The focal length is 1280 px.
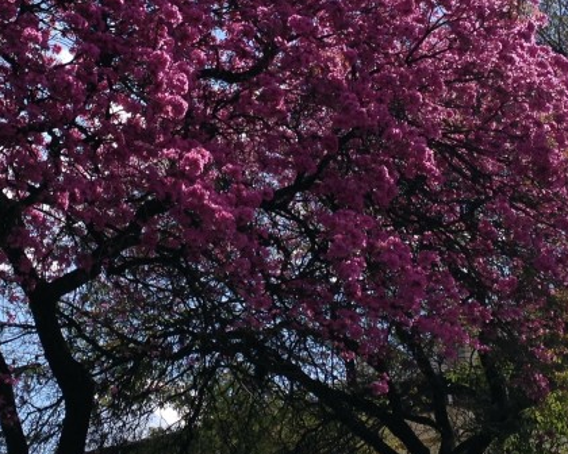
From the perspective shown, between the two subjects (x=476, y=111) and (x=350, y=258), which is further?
(x=476, y=111)

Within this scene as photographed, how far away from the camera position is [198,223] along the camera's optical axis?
11271 mm

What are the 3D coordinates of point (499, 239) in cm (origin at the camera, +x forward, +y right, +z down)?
(1413, 230, 12)

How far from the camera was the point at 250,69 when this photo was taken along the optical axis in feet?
40.6

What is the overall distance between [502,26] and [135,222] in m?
4.74

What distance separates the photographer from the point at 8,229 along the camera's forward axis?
1153 cm

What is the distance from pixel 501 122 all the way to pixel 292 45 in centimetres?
277

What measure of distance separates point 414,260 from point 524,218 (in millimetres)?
1859

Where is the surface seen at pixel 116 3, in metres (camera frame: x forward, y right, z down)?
(11.28, -1.49, -2.00)

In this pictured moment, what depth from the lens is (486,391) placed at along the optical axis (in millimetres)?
17341

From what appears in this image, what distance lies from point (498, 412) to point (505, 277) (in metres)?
2.93

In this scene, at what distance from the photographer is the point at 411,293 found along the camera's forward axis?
1202cm

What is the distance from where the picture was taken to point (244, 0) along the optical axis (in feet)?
40.7

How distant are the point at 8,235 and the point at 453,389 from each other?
8014mm

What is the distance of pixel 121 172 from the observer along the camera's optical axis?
1105cm

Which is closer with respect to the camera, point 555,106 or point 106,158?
point 106,158

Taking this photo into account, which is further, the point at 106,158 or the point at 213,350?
the point at 213,350

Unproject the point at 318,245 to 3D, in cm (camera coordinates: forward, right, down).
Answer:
(1296, 34, 18)

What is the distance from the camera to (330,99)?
488 inches

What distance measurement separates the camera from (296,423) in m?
18.7

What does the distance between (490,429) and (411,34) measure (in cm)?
568
